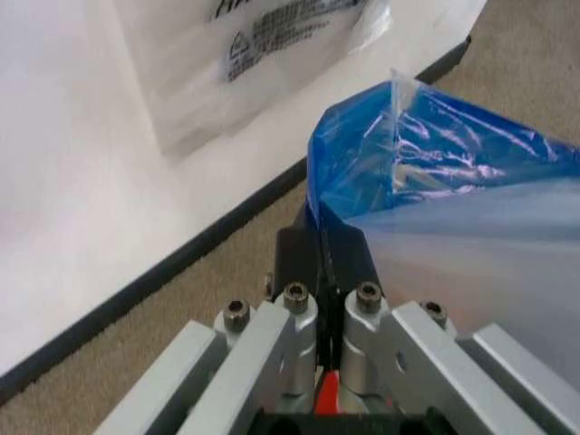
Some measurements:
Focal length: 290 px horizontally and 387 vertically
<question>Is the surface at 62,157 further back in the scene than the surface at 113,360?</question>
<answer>nope</answer>
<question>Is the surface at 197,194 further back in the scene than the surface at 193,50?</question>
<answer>yep</answer>
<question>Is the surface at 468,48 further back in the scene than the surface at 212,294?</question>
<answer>yep</answer>
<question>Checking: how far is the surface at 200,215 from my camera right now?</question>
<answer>It's about 17.1 inches away.</answer>
